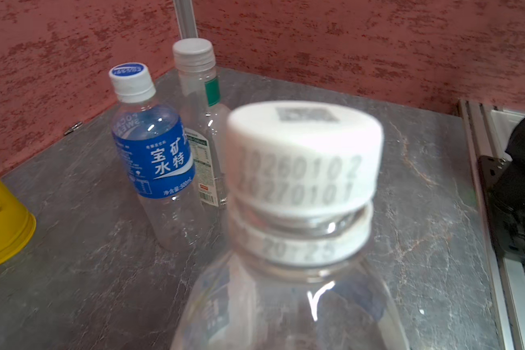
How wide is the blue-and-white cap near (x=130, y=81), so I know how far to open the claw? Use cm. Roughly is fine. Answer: Approximately 3 centimetres
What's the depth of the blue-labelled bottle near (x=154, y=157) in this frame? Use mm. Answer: Approximately 249 millimetres
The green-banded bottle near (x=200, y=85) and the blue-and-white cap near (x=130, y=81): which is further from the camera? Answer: The green-banded bottle
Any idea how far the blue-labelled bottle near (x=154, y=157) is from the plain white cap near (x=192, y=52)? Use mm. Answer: Approximately 104 millimetres
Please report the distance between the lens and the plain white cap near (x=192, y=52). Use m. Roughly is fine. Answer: Approximately 0.27 metres
